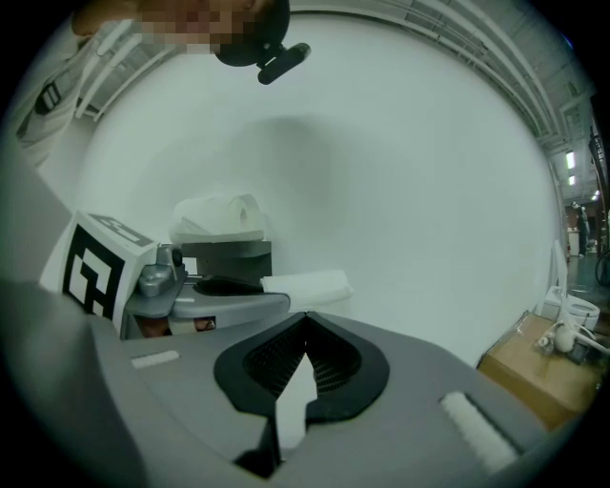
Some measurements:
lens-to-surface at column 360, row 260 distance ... 25.2 cm
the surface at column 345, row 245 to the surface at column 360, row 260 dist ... 4.0 cm
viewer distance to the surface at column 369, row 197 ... 25.5 cm
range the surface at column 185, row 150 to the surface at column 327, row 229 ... 41.5 cm
